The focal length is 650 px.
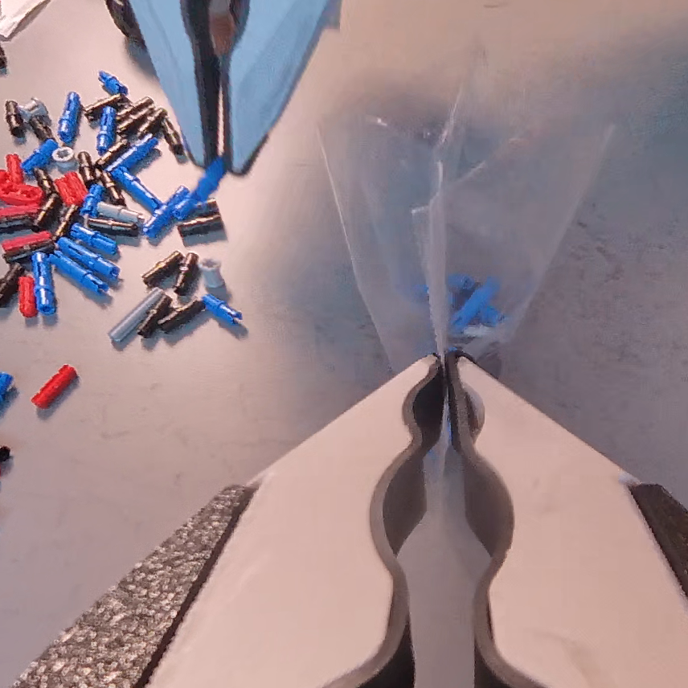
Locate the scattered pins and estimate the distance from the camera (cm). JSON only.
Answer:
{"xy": [22, 231], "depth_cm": 26.4}

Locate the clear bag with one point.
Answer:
(456, 231)

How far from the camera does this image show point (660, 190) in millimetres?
262

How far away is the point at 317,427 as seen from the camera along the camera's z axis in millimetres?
210

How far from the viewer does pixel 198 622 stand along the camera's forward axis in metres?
0.08

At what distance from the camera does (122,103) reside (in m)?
0.30

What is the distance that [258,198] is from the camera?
0.883 feet

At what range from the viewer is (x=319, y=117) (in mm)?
295

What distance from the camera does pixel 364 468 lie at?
0.10 metres

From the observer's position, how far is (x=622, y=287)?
0.23 m
